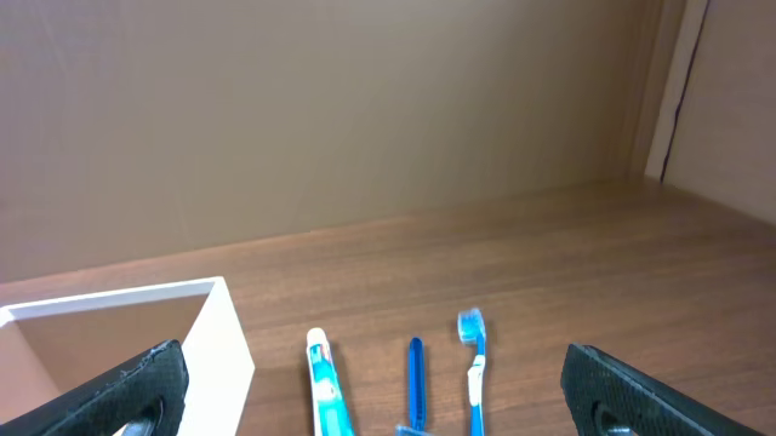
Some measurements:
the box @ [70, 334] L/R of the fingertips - Left
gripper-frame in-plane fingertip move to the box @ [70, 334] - Left by 10.4 inches, then down by 6.1 inches
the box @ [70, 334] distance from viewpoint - 12.9 inches
